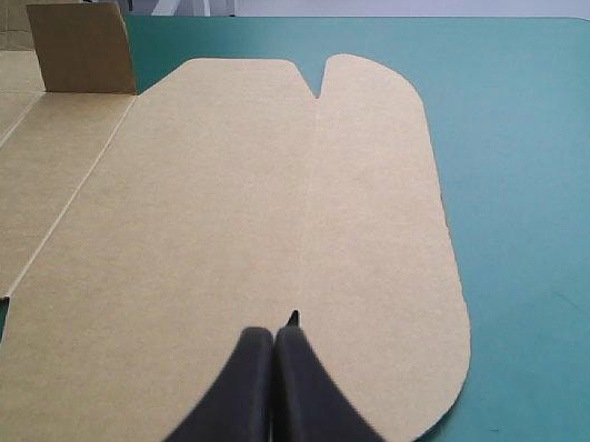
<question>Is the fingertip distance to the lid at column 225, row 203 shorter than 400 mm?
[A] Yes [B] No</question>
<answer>[A] Yes</answer>
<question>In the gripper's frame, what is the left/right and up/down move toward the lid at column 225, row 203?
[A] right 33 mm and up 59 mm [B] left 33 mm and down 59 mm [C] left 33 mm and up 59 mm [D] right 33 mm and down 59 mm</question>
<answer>[B] left 33 mm and down 59 mm</answer>
